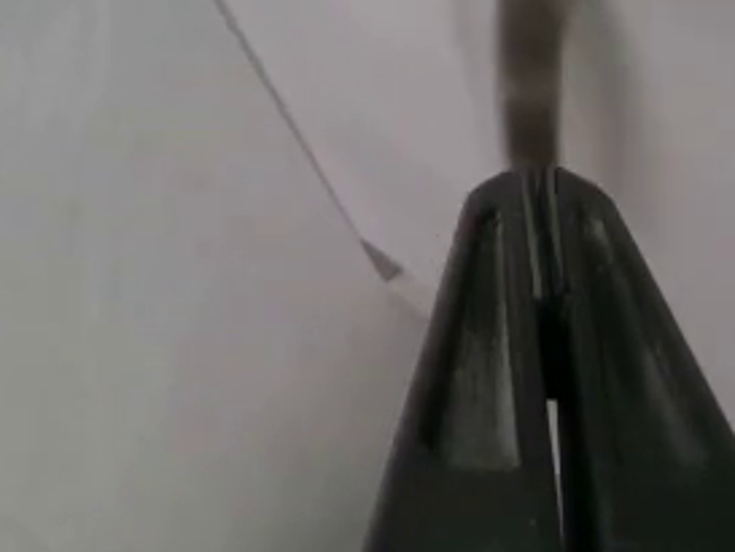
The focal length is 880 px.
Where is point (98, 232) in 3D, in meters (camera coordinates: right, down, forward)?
(-0.320, -0.054, 1.107)

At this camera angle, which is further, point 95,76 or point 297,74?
point 95,76

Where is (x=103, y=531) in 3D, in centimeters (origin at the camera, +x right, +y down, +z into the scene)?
(-27.8, 27.3, 99.0)

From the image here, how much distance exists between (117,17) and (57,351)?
1.497ft

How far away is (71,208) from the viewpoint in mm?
1128

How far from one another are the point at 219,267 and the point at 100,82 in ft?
1.075

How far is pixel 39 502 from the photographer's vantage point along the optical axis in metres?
1.021

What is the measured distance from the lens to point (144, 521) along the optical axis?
98.0 centimetres

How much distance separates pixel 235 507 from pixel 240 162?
1.318 ft

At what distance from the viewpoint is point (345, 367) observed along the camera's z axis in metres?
0.968

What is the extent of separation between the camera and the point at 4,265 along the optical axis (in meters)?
1.129

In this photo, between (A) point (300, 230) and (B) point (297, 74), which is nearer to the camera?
(B) point (297, 74)

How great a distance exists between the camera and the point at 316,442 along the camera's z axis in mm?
952

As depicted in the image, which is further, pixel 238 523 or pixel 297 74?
pixel 238 523

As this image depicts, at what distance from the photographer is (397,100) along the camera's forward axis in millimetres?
451

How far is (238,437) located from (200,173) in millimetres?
327

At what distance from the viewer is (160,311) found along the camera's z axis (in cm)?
104.9
